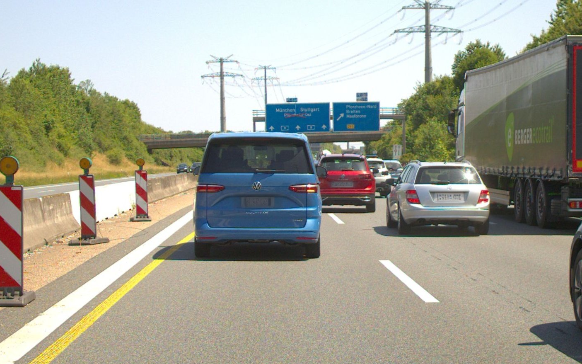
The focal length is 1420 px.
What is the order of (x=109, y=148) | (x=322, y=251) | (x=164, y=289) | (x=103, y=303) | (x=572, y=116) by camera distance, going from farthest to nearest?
(x=572, y=116) > (x=109, y=148) > (x=322, y=251) > (x=164, y=289) > (x=103, y=303)

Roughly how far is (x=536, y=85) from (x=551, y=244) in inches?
343

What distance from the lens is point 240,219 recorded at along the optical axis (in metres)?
20.4

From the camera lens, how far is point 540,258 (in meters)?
21.0

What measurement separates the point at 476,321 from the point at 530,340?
1.45 metres

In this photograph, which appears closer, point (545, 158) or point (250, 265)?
point (250, 265)

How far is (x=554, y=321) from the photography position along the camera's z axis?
42.6 ft

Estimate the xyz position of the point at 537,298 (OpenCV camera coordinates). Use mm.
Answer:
(2640, 1236, 15145)

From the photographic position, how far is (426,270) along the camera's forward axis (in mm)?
18767

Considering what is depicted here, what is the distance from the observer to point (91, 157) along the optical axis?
961 inches

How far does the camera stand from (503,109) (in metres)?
36.6

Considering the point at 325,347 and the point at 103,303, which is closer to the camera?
the point at 325,347

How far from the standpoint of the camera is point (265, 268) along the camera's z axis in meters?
19.2

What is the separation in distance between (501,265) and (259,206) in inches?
139

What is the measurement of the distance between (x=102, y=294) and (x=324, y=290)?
249 centimetres

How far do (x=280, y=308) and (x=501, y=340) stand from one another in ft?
9.97

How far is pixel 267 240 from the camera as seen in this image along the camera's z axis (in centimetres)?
2044

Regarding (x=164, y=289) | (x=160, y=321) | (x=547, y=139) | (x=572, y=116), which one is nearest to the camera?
(x=160, y=321)

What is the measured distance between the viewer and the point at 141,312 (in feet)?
44.8

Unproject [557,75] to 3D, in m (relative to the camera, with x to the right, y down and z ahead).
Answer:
(5.60, -2.22, 29.76)

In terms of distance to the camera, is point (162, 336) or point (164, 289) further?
point (164, 289)

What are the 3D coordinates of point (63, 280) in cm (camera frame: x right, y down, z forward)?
(-270, 117, 1688)

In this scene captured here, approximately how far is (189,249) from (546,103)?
11.4m
